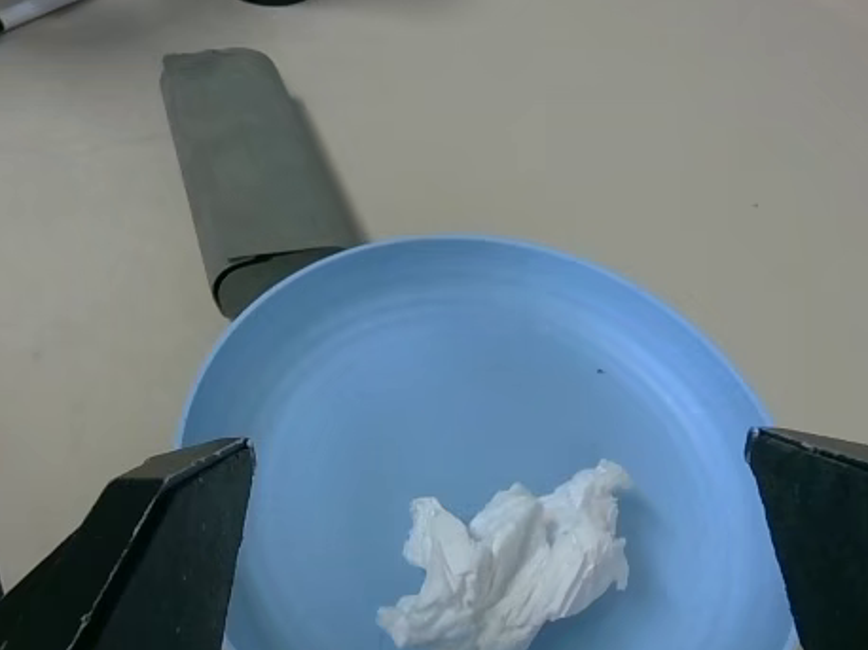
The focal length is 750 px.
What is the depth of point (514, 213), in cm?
34.4
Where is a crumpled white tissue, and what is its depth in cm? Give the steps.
Position in the image: (505, 563)
Opposite edges: (399, 599), (623, 552)
Apparent size = √((623 − 399)² + (599 − 552)²) = 229 px
True size ≈ 6.2 cm
Distance from the camera = focal length × true size ÷ apparent size = 750 × 6.2 ÷ 229 = 20.3 cm
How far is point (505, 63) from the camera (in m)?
0.429
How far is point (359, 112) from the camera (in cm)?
38.7
